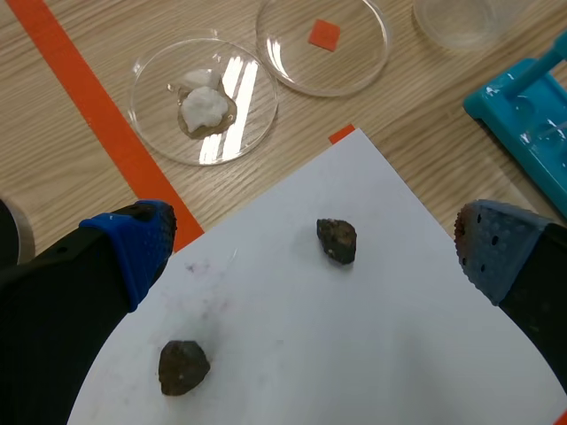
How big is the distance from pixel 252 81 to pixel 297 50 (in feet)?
0.131

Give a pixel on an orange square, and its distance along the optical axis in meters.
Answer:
[324, 34], 0.240 meters

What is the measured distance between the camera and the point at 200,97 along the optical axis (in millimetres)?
203

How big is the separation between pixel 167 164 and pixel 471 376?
0.213m

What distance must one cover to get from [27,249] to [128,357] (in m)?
0.081

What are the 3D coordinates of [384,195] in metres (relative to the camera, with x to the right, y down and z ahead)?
(0.061, -0.015, 0.215)

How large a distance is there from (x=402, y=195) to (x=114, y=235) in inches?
6.89

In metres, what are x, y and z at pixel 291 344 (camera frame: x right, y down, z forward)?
(0.002, 0.068, 0.189)

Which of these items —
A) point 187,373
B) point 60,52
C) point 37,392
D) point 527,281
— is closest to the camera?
point 37,392

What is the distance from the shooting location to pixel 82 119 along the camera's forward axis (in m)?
0.212

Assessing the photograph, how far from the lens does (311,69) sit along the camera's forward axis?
0.763 ft

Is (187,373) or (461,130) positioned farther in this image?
(461,130)

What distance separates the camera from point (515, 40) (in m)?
0.254

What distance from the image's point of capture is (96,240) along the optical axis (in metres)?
0.079

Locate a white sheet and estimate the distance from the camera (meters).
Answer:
(381, 355), 0.191 meters

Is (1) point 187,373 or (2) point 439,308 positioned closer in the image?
(1) point 187,373

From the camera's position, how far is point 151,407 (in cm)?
17.6

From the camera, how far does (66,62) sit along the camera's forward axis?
0.722 feet

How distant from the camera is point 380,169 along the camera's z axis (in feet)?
0.718
